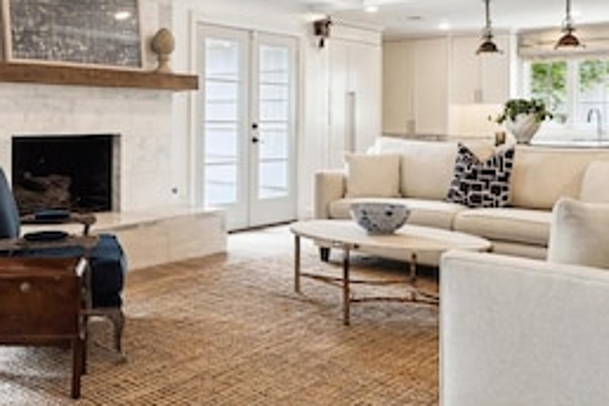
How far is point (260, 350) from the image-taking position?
3406 mm

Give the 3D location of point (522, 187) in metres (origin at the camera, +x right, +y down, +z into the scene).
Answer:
(1.51, -0.13, 5.49)

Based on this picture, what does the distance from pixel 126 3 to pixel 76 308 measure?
3.30m

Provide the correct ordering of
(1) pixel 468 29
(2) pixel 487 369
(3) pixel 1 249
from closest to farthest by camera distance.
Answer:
(2) pixel 487 369
(3) pixel 1 249
(1) pixel 468 29

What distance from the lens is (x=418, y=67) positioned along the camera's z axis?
992 centimetres

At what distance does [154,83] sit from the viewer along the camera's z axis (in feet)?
17.8

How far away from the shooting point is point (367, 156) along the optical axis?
586cm

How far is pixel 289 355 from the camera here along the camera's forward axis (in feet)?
11.1

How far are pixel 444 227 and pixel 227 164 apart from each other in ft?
7.95

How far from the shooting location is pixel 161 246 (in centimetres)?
517

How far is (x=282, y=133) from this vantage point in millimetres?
7461

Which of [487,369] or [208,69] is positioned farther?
[208,69]

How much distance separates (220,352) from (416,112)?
23.5ft

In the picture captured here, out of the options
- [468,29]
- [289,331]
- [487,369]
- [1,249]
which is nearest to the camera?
[487,369]

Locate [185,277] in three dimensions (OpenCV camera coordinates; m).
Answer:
(-0.82, 0.50, 4.78)

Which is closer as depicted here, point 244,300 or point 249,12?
point 244,300

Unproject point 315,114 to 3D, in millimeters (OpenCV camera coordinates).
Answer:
(75, -977, 7843)

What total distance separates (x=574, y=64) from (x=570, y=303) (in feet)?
25.8

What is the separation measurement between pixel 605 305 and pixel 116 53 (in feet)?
13.7

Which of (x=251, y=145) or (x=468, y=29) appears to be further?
(x=468, y=29)

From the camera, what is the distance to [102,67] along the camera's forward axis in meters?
5.02

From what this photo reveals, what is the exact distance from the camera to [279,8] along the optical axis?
720 centimetres

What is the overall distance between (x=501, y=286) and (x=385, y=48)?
8427mm
